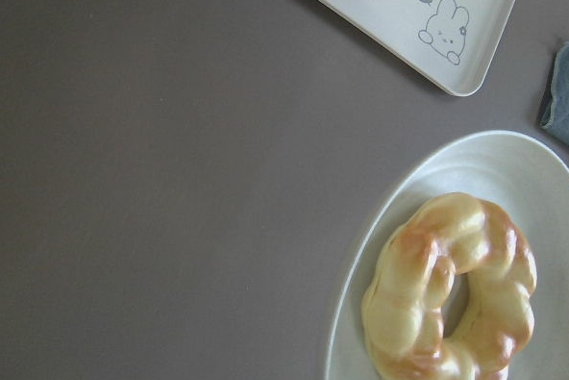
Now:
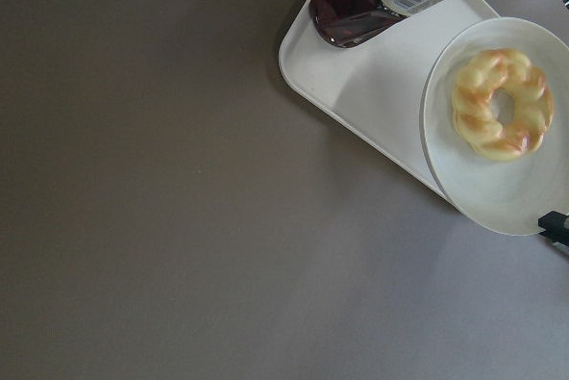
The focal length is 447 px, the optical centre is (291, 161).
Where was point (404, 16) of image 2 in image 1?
out of view
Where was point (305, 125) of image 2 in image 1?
out of view
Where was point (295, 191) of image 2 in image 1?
[259, 63]
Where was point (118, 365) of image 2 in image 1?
[81, 234]
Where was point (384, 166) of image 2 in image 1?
[355, 40]
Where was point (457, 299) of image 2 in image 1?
hidden
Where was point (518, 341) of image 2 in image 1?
hidden
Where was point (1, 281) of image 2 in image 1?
out of view
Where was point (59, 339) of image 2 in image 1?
[15, 206]
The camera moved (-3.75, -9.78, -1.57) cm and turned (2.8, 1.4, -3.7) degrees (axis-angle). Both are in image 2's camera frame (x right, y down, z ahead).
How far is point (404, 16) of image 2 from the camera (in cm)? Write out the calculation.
Match in image 1: out of view, so can't triangulate
Depth by eye ≈ 35.1 cm
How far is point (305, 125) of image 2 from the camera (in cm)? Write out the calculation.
Match in image 1: out of view, so can't triangulate
Depth by eye ≈ 42.3 cm
